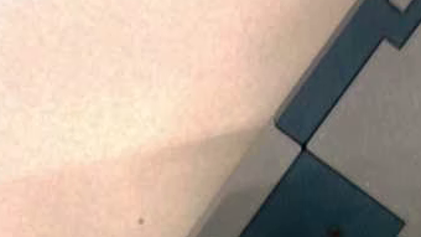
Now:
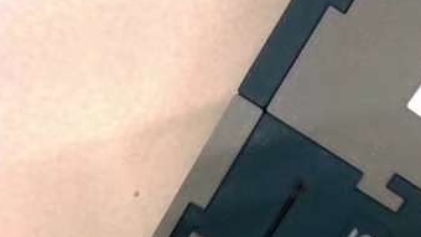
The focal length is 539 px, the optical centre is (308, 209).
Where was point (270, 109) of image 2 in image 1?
[310, 146]
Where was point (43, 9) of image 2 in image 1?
[58, 18]
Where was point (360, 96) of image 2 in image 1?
[409, 139]
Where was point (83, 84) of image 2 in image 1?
[94, 101]
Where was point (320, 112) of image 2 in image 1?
[364, 153]
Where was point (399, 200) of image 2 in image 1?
out of view
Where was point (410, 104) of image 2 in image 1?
out of view
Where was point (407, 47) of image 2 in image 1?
out of view
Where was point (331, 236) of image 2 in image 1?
out of view
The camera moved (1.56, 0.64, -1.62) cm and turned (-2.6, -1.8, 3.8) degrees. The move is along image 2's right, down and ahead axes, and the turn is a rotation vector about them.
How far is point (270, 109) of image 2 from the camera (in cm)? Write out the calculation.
Same point in image 1: (310, 146)
Lens distortion: small
Corrected for the turn = (310, 146) rotated by (2.6, 1.8, -3.8) degrees = (322, 120)
Disparity in x = 322 - 270 = 52 px
Pixels from centre = 322 - 308 = 14 px
Depth = (focal length * move right - pixels from centre * move ahead) / disparity = (539 * 1.56 - 14 * (-1.62)) / 52 = (840.84 - (-22.68)) / 52 = 863.52 / 52 = 16.6 cm
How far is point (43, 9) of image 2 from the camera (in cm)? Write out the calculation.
Same point in image 1: (58, 18)
Lens distortion: small
Corrected for the turn = (58, 18) rotated by (2.6, 1.8, -3.8) degrees = (62, 10)
Disparity in x = 62 - 43 = 19 px
Pixels from centre = 62 - 308 = -246 px
Depth = (focal length * move right - pixels from centre * move ahead) / disparity = (539 * 1.56 - (-246) * (-1.62)) / 19 = (840.84 - 398.52) / 19 = 442.32 / 19 = 23.3 cm
